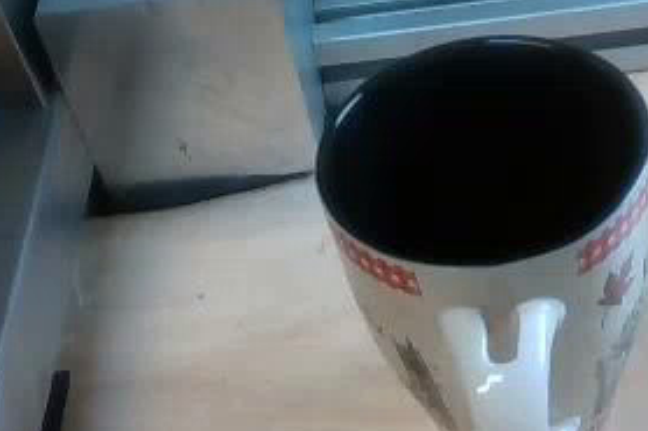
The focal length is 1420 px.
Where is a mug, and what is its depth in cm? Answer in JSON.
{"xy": [490, 234], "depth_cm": 40.3}
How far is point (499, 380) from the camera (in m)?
0.319
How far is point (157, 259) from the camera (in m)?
0.487
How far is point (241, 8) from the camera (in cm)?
44.4
